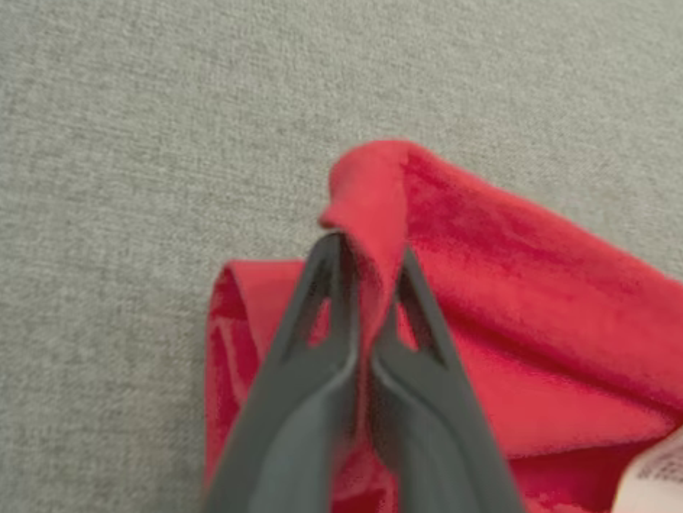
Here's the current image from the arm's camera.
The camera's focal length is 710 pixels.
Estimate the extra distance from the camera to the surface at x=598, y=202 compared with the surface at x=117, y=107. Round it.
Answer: 5 cm
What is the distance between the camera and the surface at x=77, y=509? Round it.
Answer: 11 cm
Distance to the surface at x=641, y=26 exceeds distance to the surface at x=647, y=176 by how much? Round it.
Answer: 7 cm
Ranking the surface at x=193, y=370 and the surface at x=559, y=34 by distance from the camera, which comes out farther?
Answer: the surface at x=559, y=34
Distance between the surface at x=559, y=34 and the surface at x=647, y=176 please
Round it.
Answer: 7 cm
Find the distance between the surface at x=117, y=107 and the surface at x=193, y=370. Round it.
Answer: 6 cm
